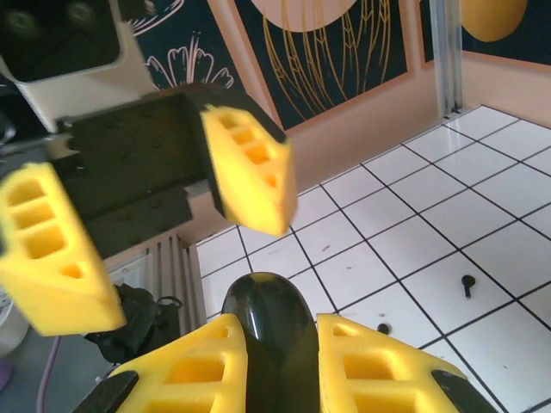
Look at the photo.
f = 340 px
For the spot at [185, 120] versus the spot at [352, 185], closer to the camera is the spot at [185, 120].
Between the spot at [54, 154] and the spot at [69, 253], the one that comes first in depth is the spot at [69, 253].
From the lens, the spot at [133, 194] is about 14.9 centimeters away.
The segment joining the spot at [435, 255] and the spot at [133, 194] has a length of 46.9 centimeters.
